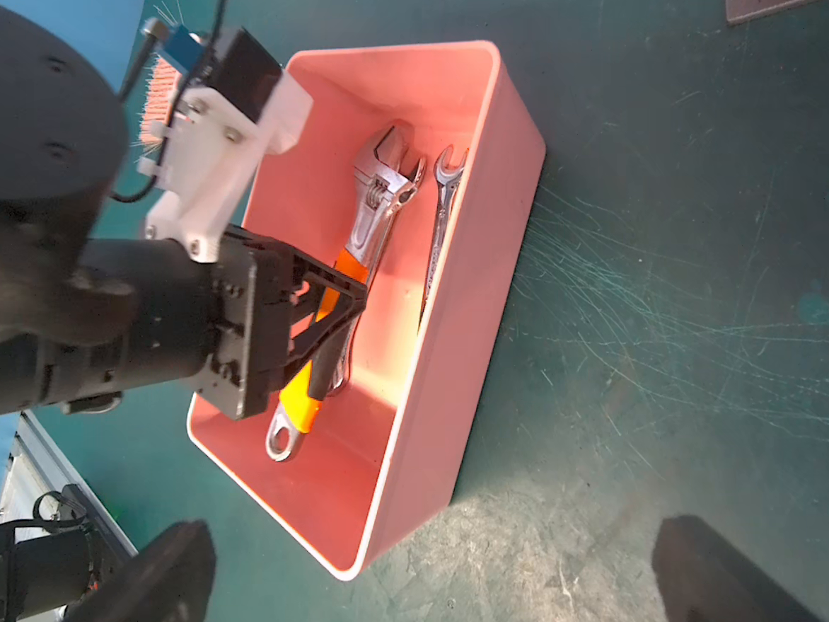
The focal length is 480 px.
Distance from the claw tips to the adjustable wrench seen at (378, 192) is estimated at 259 millimeters.
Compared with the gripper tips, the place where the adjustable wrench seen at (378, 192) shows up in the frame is higher.
